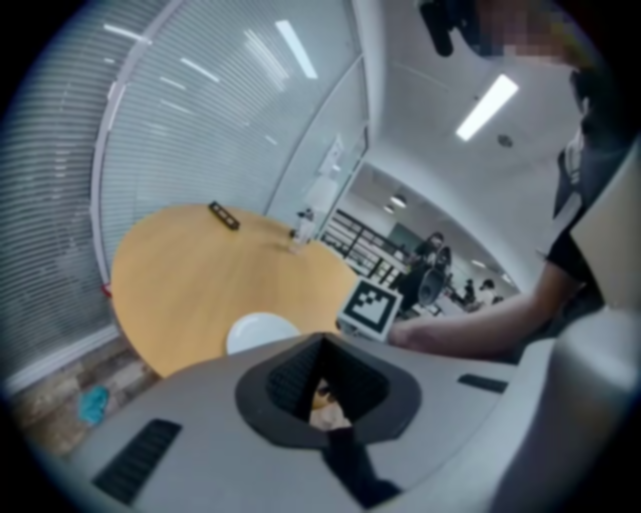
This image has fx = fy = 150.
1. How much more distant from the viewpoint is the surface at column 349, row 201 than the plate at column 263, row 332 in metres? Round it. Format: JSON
{"answer_m": 3.9}
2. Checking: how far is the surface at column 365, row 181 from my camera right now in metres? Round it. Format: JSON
{"answer_m": 3.8}
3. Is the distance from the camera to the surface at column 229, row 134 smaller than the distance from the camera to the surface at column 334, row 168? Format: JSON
{"answer": true}
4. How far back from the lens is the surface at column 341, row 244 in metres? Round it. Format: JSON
{"answer_m": 3.5}
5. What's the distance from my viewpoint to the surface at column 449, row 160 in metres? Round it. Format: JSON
{"answer_m": 2.2}
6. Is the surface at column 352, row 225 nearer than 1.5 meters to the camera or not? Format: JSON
{"answer": false}
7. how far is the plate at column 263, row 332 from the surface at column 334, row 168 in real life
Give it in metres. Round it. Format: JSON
{"answer_m": 2.0}
